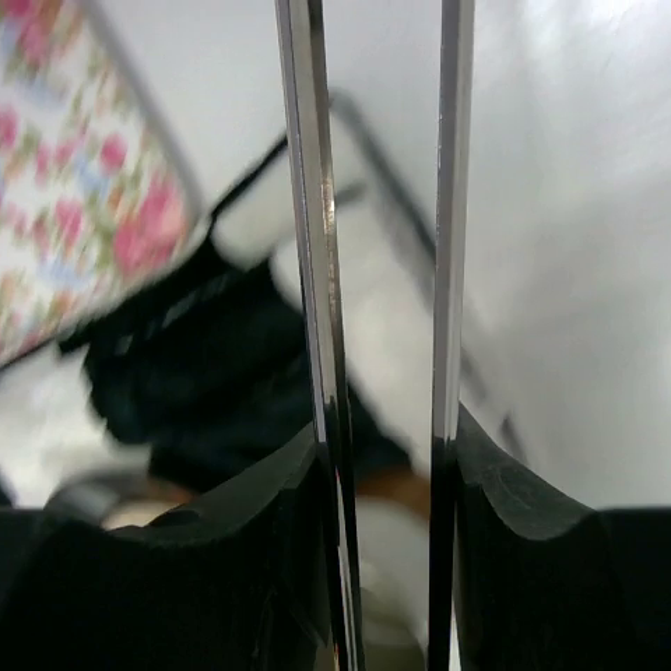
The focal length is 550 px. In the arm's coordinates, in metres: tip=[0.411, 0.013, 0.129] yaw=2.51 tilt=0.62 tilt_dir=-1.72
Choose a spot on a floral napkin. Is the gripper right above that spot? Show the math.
Floral napkin: pixel (78, 215)
Going straight down, the gripper lands at: (475, 313)
Error right in the picture ≈ -0.213 m
Error up in the picture ≈ 0.037 m
Picture right, in the arm's axes = (cos(yaw), sin(yaw)) = (cos(2.51), sin(2.51)) = (-0.807, 0.590)
Picture up, in the arm's axes = (-sin(yaw), cos(yaw)) = (-0.590, -0.807)
Move = error right × picture right + error up × picture up = -0.213 × (-0.807, 0.590) + 0.037 × (-0.590, -0.807) = (0.150, -0.156) m
Target = tip + move = (0.411, 0.013) + (0.150, -0.156) = (0.561, -0.143) m
Length of the move = √(0.150² + (-0.156)²) = 0.216 m
Lined up (within 0.02 m)? 0.216 ≥ 0.02, so no
